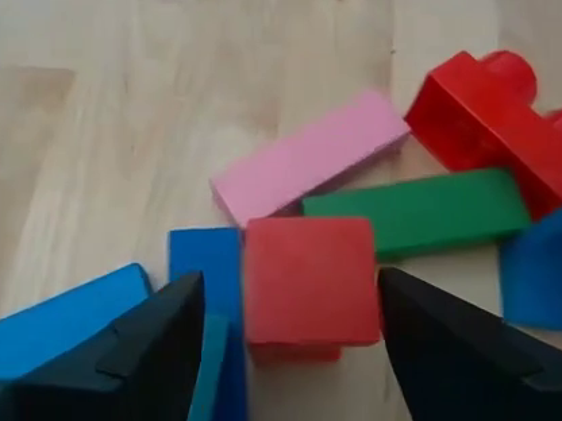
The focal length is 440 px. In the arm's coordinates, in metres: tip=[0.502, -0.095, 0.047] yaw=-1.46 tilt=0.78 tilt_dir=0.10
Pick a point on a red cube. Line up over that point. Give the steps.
Red cube: pixel (311, 281)
Where the gripper would land: (288, 297)
Error right in the image ≈ 0.004 m
Error up in the image ≈ 0.000 m
Image right, in the arm's axes = (cos(yaw), sin(yaw)) = (cos(-1.46), sin(-1.46)) = (0.111, -0.994)
Image up, in the arm's axes = (-sin(yaw), cos(yaw)) = (0.994, 0.111)
Move = error right × image right + error up × image up = 0.004 × (0.111, -0.994) + 0.000 × (0.994, 0.111) = (0.000, -0.004) m
Target = tip + move = (0.502, -0.095) + (0.000, -0.004) = (0.502, -0.099) m
Distance to move = √(0.000² + (-0.004)²) = 0.004 m
Lined up already (within 0.02 m)? 0.004 < 0.02, so yes
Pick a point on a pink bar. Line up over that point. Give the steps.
Pink bar: pixel (311, 155)
Where the gripper would land: (288, 297)
Error right in the image ≈ 0.014 m
Error up in the image ≈ 0.061 m
Image right, in the arm's axes = (cos(yaw), sin(yaw)) = (cos(-1.46), sin(-1.46)) = (0.111, -0.994)
Image up, in the arm's axes = (-sin(yaw), cos(yaw)) = (0.994, 0.111)
Move = error right × image right + error up × image up = 0.014 × (0.111, -0.994) + 0.061 × (0.994, 0.111) = (0.062, -0.007) m
Target = tip + move = (0.502, -0.095) + (0.062, -0.007) = (0.564, -0.102) m
Distance to move = √(0.062² + (-0.007)²) = 0.062 m
Lined up already (within 0.02 m)? 0.062 ≥ 0.02, so no
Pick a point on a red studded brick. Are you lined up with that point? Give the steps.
Red studded brick: pixel (507, 122)
Where the gripper would land: (288, 297)
Error right in the image ≈ 0.076 m
Error up in the image ≈ 0.061 m
Image right, in the arm's axes = (cos(yaw), sin(yaw)) = (cos(-1.46), sin(-1.46)) = (0.111, -0.994)
Image up, in the arm's axes = (-sin(yaw), cos(yaw)) = (0.994, 0.111)
Move = error right × image right + error up × image up = 0.076 × (0.111, -0.994) + 0.061 × (0.994, 0.111) = (0.069, -0.069) m
Target = tip + move = (0.502, -0.095) + (0.069, -0.069) = (0.571, -0.164) m
Distance to move = √(0.069² + (-0.069)²) = 0.098 m
Lined up (within 0.02 m)? 0.098 ≥ 0.02, so no
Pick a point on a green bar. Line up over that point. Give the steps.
Green bar: pixel (420, 213)
Where the gripper would land: (288, 297)
Error right in the image ≈ 0.049 m
Error up in the image ≈ 0.036 m
Image right, in the arm's axes = (cos(yaw), sin(yaw)) = (cos(-1.46), sin(-1.46)) = (0.111, -0.994)
Image up, in the arm's axes = (-sin(yaw), cos(yaw)) = (0.994, 0.111)
Move = error right × image right + error up × image up = 0.049 × (0.111, -0.994) + 0.036 × (0.994, 0.111) = (0.041, -0.045) m
Target = tip + move = (0.502, -0.095) + (0.041, -0.045) = (0.543, -0.140) m
Distance to move = √(0.041² + (-0.045)²) = 0.061 m
Lined up already (within 0.02 m)? 0.061 ≥ 0.02, so no
